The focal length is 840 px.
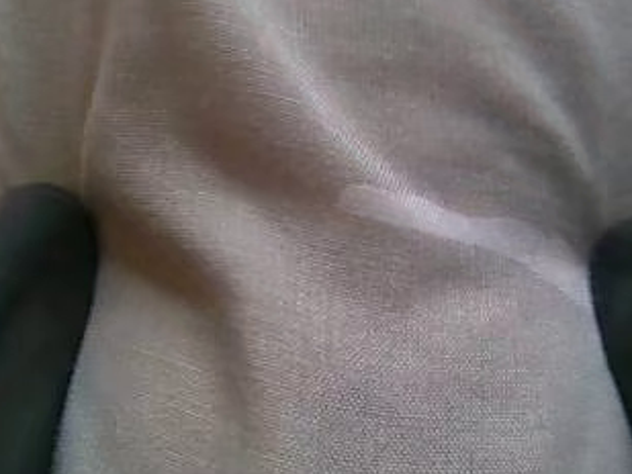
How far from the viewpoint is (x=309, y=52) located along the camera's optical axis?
8.3 cm

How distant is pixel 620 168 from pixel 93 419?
0.07 metres

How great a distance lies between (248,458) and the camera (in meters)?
0.07

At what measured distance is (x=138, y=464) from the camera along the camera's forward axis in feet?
0.26

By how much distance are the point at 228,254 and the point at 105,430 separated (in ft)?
0.07

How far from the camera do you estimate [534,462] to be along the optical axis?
0.255ft

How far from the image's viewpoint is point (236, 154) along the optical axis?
3.23 inches

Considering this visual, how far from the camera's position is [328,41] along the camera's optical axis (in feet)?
0.27

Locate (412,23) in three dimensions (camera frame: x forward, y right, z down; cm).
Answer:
(8.4, 1.0, -2.2)

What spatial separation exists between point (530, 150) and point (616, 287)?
0.02 meters

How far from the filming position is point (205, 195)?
0.273 ft

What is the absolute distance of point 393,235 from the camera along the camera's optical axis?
0.08m

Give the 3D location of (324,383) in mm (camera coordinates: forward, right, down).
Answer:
(76, 1, 13)

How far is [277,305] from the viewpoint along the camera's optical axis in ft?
0.26

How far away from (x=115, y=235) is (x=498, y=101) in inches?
1.72

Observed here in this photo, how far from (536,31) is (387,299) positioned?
34 mm

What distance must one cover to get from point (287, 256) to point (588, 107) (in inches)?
1.55

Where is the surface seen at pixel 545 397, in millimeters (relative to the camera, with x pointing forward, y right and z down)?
(82, 22, 16)
